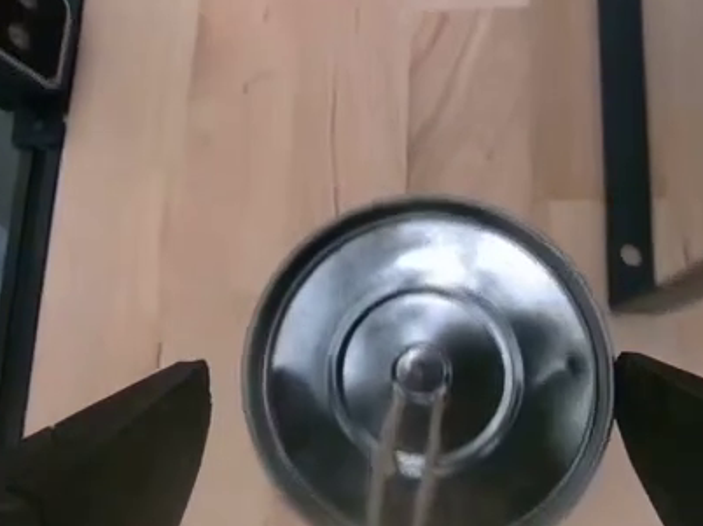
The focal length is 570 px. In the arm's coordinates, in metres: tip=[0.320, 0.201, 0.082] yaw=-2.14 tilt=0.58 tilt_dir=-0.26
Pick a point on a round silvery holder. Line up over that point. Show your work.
Round silvery holder: at (425, 303)
Going straight down, the gripper lands at: (419, 377)
Error right in the picture ≈ 0.003 m
Error up in the picture ≈ 0.012 m
Picture right, in the arm's axes = (cos(yaw), sin(yaw)) = (cos(-2.14), sin(-2.14)) = (-0.539, -0.842)
Picture up, in the arm's axes = (-sin(yaw), cos(yaw)) = (0.842, -0.539)
Move = error right * picture right + error up * picture up = 0.003 * (-0.539, -0.842) + 0.012 * (0.842, -0.539) = (0.008, -0.009) m
Goal = tip + move = (0.320, 0.201) + (0.008, -0.009) = (0.328, 0.192) m
Length of the move = sqrt(0.008^2 + (-0.009)^2) = 0.012 m
Lined up before moving (within 0.02 m)? 0.012 < 0.02, so yes
